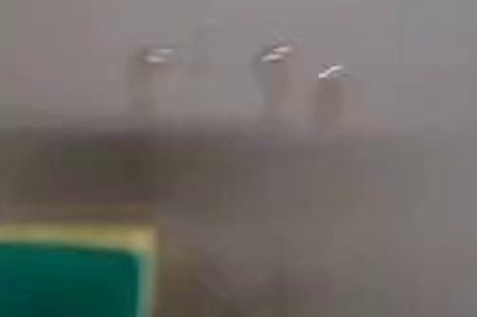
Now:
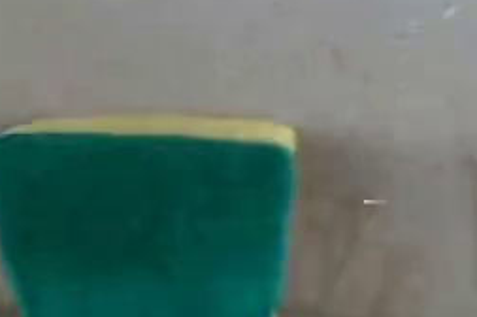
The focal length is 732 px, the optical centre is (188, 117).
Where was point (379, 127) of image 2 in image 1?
[215, 226]
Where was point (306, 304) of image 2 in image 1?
out of view
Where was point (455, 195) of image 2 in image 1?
[265, 271]
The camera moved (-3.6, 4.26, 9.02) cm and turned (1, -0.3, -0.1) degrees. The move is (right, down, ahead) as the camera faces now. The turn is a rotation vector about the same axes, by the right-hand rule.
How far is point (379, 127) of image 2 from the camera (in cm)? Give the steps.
Same point in image 1: (215, 226)
Lens distortion: small
With the camera's turn undone = (215, 226) rotated by (-1, 0.3, 0.1) degrees = (219, 239)
Parallax in x = 219 - 379 = -160 px
Pixels from centre = 219 - 188 = 31 px
Depth = (focal length * move right - pixels from centre * move ahead) / parallax = (732 * (-3.6) - 31 * 9.02) / (-160) = (-2635.2 - 279.62) / (-160) = -2914.82 / (-160) = 18.2 cm
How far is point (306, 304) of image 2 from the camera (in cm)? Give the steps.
Same point in image 1: out of view, so can't triangulate
Depth by eye ≈ 18.7 cm
